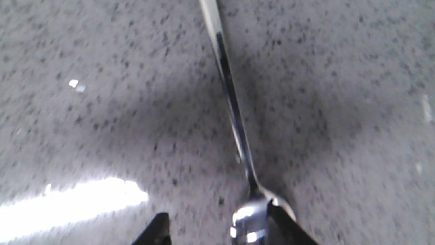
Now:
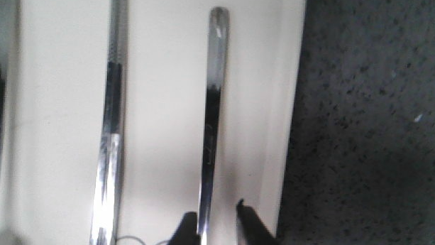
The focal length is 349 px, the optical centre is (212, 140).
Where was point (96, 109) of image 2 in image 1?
out of view
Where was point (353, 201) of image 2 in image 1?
out of view
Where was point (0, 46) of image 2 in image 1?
out of view
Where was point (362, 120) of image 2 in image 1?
out of view
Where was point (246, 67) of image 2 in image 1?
out of view
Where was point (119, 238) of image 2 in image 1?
out of view
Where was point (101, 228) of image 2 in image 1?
out of view
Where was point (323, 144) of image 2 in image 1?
out of view
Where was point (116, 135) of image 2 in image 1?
out of view
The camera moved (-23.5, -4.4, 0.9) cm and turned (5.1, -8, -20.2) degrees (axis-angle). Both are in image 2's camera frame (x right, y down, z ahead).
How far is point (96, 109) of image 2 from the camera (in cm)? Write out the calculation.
In image 1: out of view, so can't triangulate
Estimated depth ≈ 18.0 cm
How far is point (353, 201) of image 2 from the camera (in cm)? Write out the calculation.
In image 1: out of view, so can't triangulate
Estimated depth ≈ 17.8 cm
